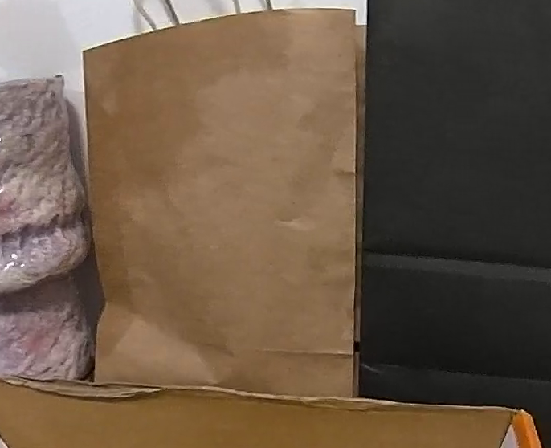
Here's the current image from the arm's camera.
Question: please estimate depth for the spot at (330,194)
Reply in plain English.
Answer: From where the picture was taken, the spot at (330,194) is about 359 mm away.

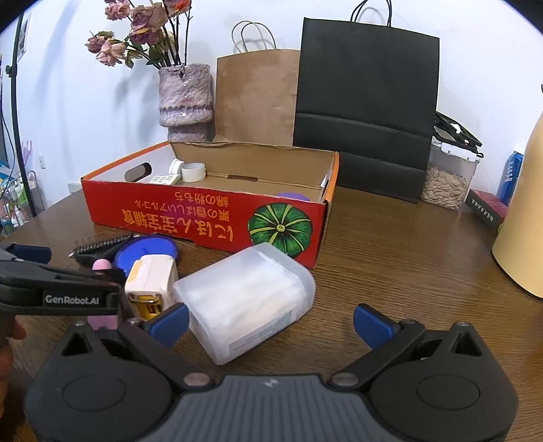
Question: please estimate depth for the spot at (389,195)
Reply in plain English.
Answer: From where the picture was taken, the spot at (389,195) is about 425 mm away.

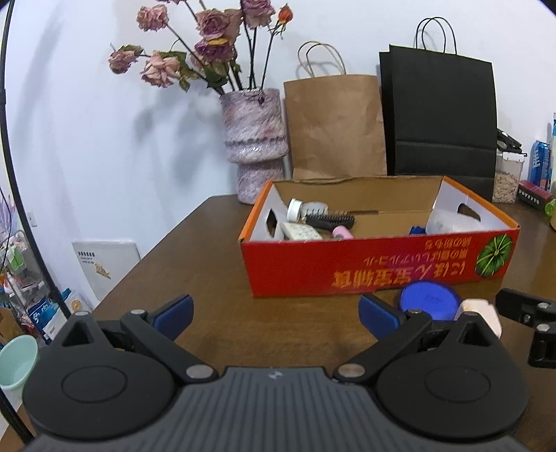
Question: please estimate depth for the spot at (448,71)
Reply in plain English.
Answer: From where the picture was taken, the spot at (448,71) is about 356 mm away.

